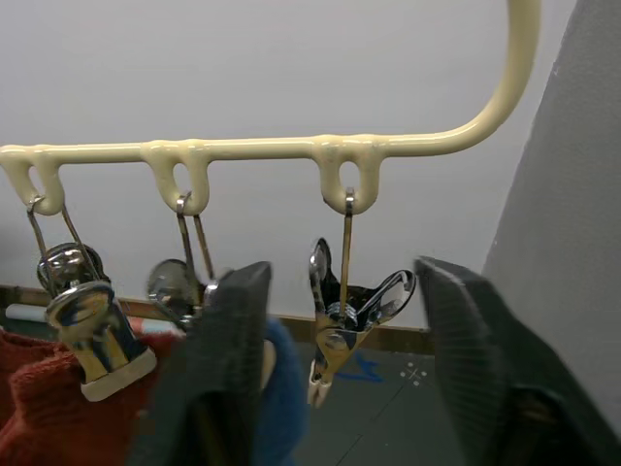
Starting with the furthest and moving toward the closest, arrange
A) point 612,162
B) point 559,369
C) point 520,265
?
1. point 520,265
2. point 612,162
3. point 559,369

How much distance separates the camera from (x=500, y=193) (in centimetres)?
80.4

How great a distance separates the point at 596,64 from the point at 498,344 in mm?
698

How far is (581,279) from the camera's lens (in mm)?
596

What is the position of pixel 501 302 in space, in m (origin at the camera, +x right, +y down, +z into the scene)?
(0.039, 0.015, 0.076)

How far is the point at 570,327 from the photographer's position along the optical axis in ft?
2.026

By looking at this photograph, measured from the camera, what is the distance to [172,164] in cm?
13.9

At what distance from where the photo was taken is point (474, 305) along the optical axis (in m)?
0.074

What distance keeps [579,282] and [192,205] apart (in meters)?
0.667

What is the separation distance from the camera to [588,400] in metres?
0.062

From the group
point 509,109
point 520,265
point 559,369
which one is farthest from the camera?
point 520,265

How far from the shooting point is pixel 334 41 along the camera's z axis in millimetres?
685

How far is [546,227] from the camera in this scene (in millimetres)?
674

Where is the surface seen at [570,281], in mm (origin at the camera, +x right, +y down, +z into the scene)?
(436, 84, 618)

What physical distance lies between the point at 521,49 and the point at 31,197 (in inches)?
7.61

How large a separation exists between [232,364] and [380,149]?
0.092 m

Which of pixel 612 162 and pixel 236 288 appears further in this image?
pixel 612 162

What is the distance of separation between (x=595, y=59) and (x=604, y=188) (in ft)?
0.654

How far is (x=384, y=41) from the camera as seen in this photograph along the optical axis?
673 mm

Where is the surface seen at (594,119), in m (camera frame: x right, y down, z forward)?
(0.443, -0.171, 0.573)

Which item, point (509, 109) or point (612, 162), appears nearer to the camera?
point (509, 109)

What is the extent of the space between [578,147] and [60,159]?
28.01 inches

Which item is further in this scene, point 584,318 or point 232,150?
point 584,318
